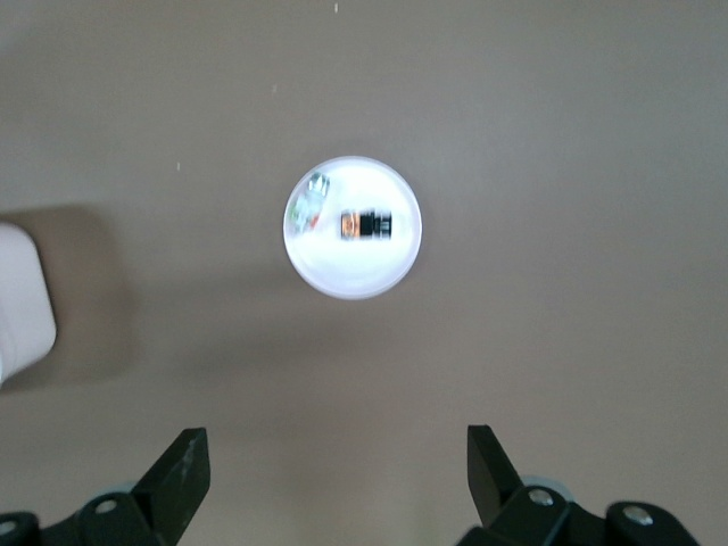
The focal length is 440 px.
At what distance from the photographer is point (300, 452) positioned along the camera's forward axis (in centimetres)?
65.3

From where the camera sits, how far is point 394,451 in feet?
2.13

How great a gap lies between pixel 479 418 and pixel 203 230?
1.564ft

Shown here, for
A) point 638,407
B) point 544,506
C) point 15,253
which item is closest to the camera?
point 544,506

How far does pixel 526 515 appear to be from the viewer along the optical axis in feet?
0.32

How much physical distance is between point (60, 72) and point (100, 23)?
3.33 inches

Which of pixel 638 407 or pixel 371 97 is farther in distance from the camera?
pixel 638 407

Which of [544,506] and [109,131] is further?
[109,131]

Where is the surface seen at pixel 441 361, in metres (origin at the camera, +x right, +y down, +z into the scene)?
(0.108, 0.123, 0.629)

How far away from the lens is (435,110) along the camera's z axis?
58.0cm

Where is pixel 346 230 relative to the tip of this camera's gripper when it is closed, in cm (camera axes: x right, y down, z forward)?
(-1.6, -12.0, 43.4)

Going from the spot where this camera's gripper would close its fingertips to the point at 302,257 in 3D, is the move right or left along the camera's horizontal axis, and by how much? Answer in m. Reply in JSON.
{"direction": "left", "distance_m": 0.077}

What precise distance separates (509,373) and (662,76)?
44.4 cm

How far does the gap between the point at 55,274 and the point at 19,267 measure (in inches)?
2.23

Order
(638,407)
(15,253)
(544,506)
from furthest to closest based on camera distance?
(638,407), (15,253), (544,506)

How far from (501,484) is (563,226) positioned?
55.1cm

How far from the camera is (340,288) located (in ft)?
1.99

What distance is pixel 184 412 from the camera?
2.122 ft

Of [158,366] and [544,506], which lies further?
[158,366]

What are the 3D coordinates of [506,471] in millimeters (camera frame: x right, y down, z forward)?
(38, 53, 117)

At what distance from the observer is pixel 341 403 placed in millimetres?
641

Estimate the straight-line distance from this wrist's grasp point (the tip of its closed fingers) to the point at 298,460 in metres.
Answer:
0.54

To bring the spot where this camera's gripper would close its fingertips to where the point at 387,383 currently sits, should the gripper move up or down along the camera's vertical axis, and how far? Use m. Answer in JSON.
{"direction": "down", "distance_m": 0.098}

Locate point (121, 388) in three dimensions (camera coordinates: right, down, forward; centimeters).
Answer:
(-36.1, 16.7, 64.3)

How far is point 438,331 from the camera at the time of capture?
623 millimetres

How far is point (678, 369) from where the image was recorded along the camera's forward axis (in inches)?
24.60

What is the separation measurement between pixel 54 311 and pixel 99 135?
25.8 cm
